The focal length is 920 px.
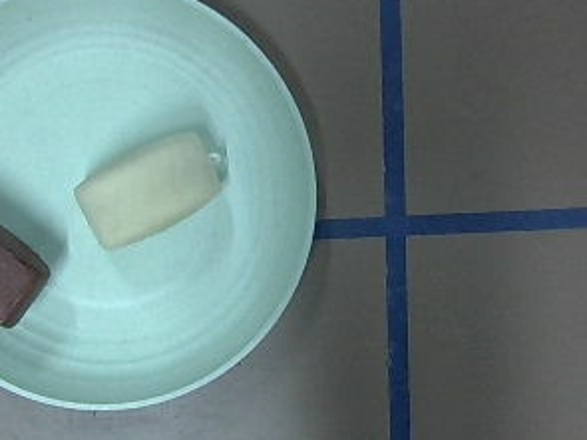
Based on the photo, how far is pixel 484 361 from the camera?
465 mm

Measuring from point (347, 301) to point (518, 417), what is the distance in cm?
10.5

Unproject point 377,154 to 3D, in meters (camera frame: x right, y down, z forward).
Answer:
(0.040, -0.032, 0.450)

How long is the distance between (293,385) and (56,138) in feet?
0.55

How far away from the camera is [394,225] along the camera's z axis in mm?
454

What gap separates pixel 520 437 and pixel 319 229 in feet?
0.48

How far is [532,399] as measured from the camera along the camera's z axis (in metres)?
0.47

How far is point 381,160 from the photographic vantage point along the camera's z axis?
450 millimetres

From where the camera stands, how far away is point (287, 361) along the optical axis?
0.46 m

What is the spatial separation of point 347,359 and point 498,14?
0.18 meters

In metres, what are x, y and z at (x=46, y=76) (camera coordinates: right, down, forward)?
(-0.118, -0.069, 0.434)

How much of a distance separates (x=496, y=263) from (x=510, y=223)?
21 millimetres

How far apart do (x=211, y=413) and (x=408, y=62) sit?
198mm

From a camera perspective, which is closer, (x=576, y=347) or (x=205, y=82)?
(x=205, y=82)

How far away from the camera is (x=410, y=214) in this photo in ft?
1.49

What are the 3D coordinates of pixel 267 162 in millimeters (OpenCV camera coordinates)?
(-12, -28, 439)

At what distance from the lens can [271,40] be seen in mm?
440

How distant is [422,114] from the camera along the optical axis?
44.8cm

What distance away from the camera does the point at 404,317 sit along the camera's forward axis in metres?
0.46
